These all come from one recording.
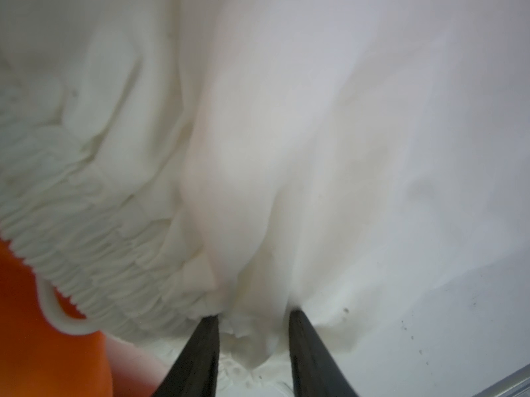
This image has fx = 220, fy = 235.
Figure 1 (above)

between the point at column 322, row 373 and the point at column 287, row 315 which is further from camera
The point at column 287, row 315.
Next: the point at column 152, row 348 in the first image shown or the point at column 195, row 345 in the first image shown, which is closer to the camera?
The point at column 195, row 345 in the first image shown.
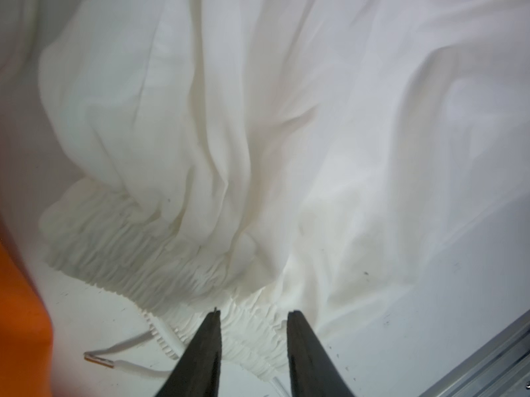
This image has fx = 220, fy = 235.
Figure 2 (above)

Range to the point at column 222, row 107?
About 12.5 cm.
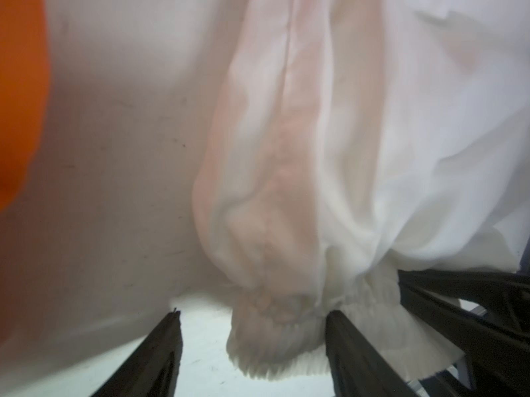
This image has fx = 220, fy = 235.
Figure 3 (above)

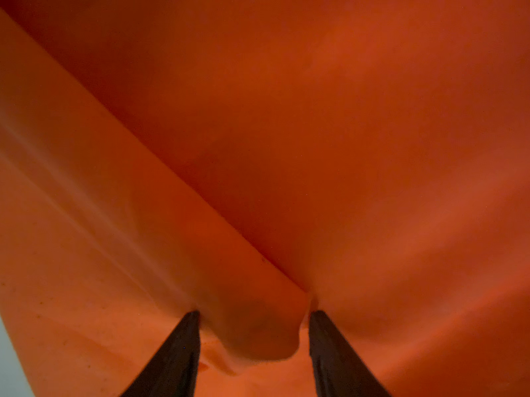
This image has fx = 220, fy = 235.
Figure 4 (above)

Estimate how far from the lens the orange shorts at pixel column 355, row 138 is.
About 7.3 cm.
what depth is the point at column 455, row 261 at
About 8.8 cm.
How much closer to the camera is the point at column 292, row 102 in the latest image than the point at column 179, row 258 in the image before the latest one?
2.1 cm.
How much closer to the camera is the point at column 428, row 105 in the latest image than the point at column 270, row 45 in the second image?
5.8 cm.
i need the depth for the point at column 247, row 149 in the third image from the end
About 13.5 cm.
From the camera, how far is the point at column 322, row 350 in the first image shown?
About 7.1 cm.
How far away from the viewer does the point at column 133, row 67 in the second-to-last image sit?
About 6.3 cm.
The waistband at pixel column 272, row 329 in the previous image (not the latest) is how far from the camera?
About 8.8 cm.
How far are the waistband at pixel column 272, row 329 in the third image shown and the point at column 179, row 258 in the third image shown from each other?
About 4.6 cm.
